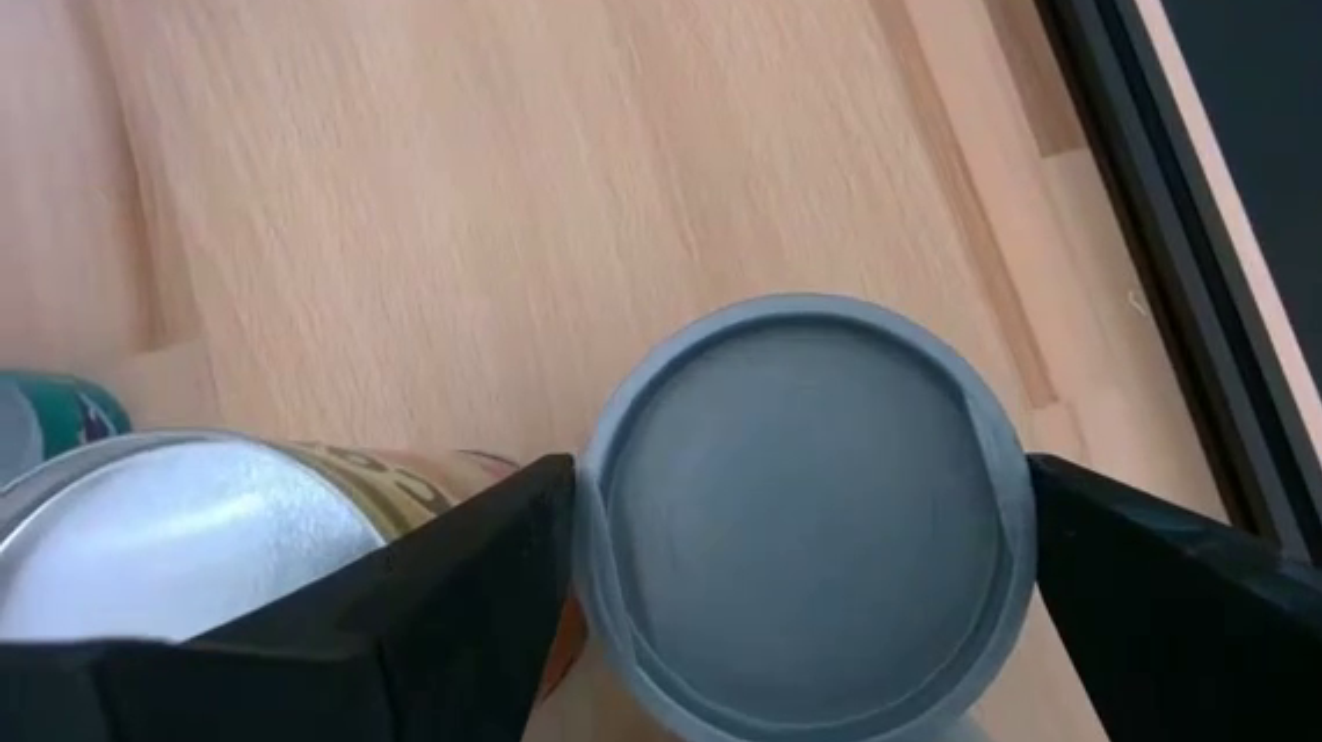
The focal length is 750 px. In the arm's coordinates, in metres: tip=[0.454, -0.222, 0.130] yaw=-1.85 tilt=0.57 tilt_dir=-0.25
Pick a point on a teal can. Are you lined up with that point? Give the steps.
Teal can: at (59, 409)
Going straight down, the gripper lands at: (808, 479)
Gap right in the picture ≈ -0.212 m
Gap up in the picture ≈ 0.024 m
Picture right, in the arm's axes = (cos(yaw), sin(yaw)) = (cos(-1.85), sin(-1.85)) = (-0.276, -0.961)
Picture up, in the arm's axes = (-sin(yaw), cos(yaw)) = (0.961, -0.276)
Move = gap right · picture right + gap up · picture up = -0.212 · (-0.276, -0.961) + 0.024 · (0.961, -0.276) = (0.082, 0.197) m
Target = tip + move = (0.454, -0.222) + (0.082, 0.197) = (0.536, -0.025) m
Distance to move = √(0.082² + 0.197²) = 0.213 m
Lined up (within 0.02 m)? 0.213 ≥ 0.02, so no
